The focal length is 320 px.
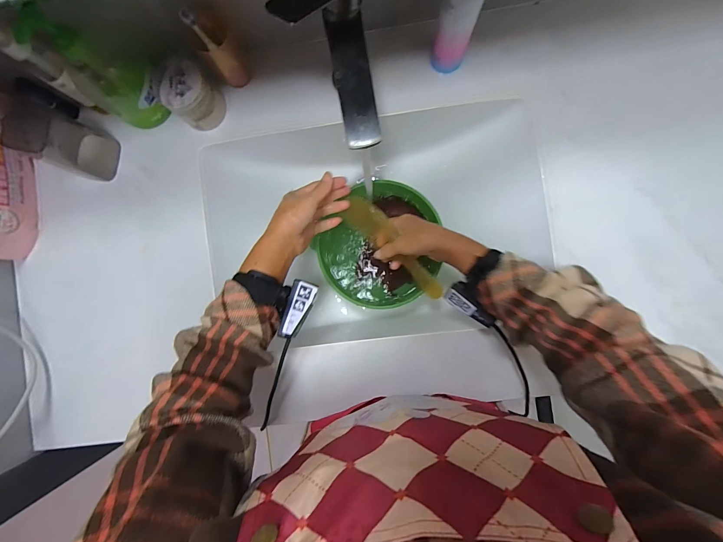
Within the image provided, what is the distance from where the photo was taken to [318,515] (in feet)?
0.600

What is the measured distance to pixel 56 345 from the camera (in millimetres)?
475

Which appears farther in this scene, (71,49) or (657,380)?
(71,49)

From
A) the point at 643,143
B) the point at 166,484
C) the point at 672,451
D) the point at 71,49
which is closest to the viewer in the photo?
the point at 672,451

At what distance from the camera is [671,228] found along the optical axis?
0.421m

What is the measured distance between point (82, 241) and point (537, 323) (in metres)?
0.612

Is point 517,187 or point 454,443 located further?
point 517,187

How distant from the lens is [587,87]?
16.74 inches

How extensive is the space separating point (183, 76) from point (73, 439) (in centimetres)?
54.0

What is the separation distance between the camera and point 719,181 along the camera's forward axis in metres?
0.409

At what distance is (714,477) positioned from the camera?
0.168 m

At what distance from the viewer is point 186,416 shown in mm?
267

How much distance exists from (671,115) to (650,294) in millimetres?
234

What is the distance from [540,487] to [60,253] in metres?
0.636

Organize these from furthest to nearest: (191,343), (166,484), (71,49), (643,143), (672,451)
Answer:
(643,143)
(71,49)
(191,343)
(166,484)
(672,451)

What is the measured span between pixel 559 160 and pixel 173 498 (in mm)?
541

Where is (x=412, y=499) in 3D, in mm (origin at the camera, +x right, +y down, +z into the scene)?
(28, 125, 175)

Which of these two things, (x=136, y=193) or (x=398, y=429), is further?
(x=136, y=193)

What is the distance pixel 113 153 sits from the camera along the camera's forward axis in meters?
0.468

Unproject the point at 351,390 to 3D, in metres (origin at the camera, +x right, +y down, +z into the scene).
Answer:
(-0.015, 0.175, 0.472)

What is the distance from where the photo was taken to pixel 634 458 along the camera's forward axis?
211 millimetres

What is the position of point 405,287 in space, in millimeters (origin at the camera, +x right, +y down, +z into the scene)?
(74, 28, 536)

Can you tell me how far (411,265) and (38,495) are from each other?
2.041 ft
